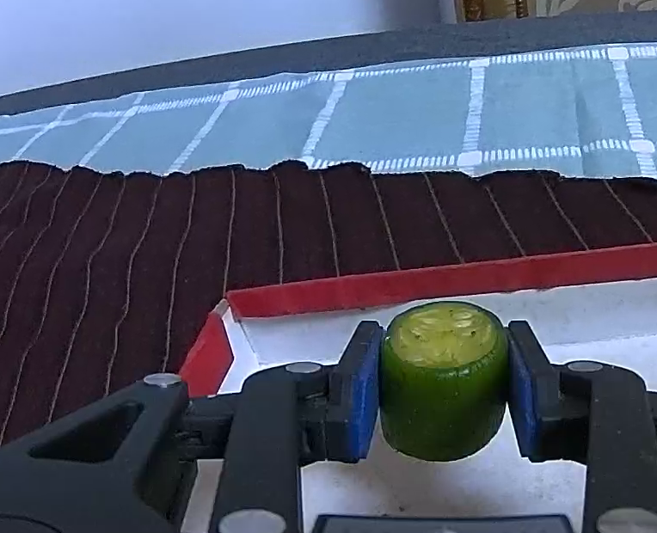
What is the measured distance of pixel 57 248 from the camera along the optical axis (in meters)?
0.34

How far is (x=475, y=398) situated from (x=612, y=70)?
30.0 cm

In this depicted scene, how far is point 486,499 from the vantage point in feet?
0.56

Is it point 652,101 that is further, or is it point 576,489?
point 652,101

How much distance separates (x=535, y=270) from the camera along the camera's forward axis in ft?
0.64

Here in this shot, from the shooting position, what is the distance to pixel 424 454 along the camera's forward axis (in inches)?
5.57

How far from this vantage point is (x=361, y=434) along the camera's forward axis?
0.11 m

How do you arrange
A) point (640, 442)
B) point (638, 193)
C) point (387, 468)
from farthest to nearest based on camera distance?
point (638, 193), point (387, 468), point (640, 442)

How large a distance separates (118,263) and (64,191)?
0.370 ft

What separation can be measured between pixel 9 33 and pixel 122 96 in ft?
1.26

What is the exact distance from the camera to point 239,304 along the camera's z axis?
213 mm

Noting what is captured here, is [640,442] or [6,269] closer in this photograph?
[640,442]

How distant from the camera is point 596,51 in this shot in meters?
0.37

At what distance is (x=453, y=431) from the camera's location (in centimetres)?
13.6

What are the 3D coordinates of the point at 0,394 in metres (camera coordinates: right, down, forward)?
(-0.148, 0.060, 0.258)

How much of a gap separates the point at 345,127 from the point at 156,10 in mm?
501

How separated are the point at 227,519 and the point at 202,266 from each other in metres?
0.23

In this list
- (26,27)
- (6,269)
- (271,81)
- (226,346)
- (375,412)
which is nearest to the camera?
(375,412)

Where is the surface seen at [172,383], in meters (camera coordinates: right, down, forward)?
(-0.026, 0.020, 0.103)

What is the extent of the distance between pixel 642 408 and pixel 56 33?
85.0 cm

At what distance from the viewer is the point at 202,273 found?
0.29m

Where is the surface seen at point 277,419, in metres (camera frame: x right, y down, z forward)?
(-0.008, 0.022, 0.092)

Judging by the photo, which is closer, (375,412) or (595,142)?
(375,412)
